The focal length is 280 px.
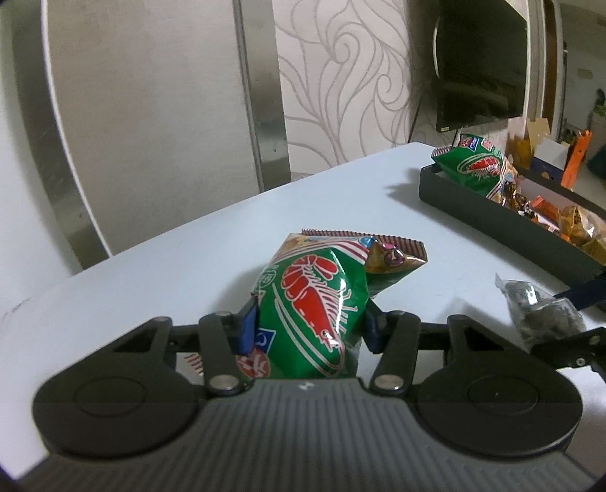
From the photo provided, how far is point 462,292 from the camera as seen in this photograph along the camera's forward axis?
0.672 ft

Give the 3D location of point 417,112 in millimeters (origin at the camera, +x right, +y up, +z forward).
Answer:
(307, 334, 687)

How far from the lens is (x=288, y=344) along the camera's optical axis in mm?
106

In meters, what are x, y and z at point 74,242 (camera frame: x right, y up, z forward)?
(-0.341, -0.014, 0.307)

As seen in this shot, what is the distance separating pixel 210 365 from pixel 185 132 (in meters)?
0.371

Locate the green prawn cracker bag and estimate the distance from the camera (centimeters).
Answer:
(314,303), 11.1 centimeters

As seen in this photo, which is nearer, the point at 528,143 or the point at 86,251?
the point at 86,251

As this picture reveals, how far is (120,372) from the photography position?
0.054 m

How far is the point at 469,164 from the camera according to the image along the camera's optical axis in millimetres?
300

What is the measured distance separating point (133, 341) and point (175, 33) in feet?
1.265

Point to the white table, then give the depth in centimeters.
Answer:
(189, 265), 26.3 centimeters

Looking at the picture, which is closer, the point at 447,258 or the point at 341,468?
the point at 341,468

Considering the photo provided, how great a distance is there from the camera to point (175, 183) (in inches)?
15.00

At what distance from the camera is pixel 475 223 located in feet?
0.902

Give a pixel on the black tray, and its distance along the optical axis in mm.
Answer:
(492, 212), 249 mm

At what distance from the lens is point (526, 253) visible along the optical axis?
224mm

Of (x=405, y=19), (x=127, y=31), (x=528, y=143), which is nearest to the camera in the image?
(x=127, y=31)

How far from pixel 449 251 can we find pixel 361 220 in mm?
102

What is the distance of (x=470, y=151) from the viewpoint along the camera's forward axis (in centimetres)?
30.1

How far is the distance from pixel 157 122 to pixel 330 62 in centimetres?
35.1
